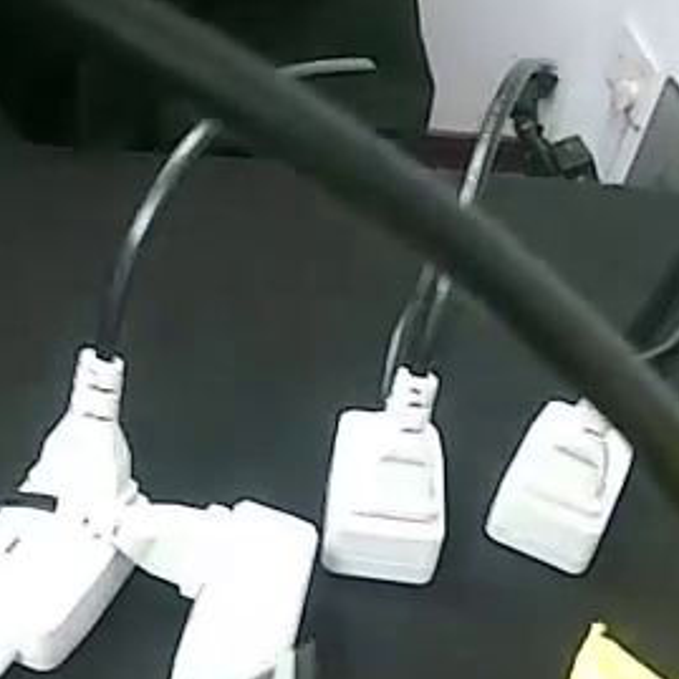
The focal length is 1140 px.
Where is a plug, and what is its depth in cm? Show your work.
Pixel: (556, 501)
Edges: (512, 458), (615, 505)
Apparent span = sqrt((615 - 512)^2 + (505 - 458)^2) = 113 px
Actual span: about 3.1 cm
Distance = focal length * actual span / apparent span = 1140 * 3.1 / 113 = 31.3 cm
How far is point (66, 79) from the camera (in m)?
0.47
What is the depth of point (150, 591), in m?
0.29
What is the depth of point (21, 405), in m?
0.32
